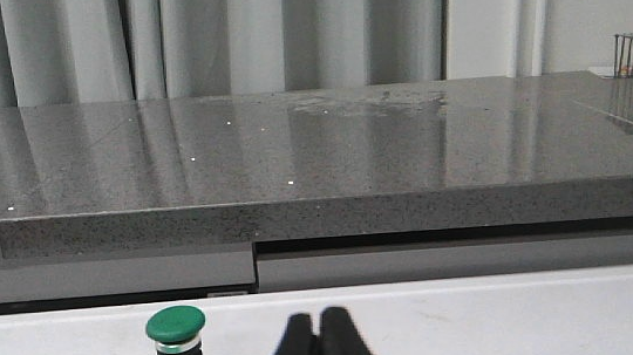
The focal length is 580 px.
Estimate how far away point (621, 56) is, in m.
1.033
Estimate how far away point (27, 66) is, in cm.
107.8
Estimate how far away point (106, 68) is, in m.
1.077
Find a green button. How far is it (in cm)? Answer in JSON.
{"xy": [177, 323], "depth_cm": 38.0}
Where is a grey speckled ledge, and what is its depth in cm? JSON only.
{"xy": [49, 181], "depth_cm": 63.0}
